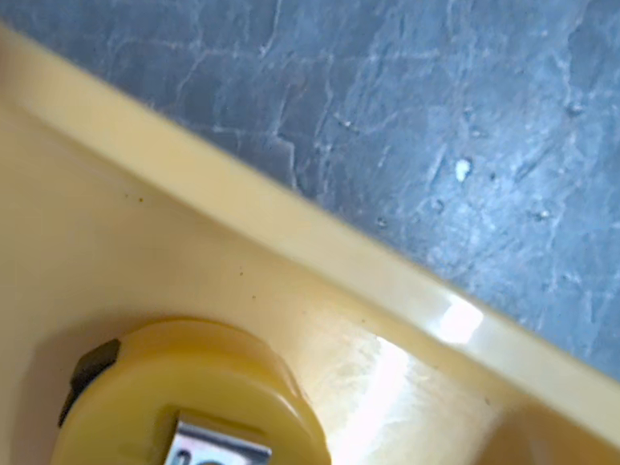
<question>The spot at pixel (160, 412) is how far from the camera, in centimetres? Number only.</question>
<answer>9.4</answer>
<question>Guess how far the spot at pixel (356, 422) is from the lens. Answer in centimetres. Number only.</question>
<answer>13.1</answer>
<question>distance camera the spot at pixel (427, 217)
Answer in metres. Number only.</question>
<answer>0.126</answer>
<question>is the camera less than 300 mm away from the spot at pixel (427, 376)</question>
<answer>Yep.</answer>
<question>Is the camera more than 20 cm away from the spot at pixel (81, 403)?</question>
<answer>Nope.</answer>
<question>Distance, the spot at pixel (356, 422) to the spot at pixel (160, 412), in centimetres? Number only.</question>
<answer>5.3</answer>
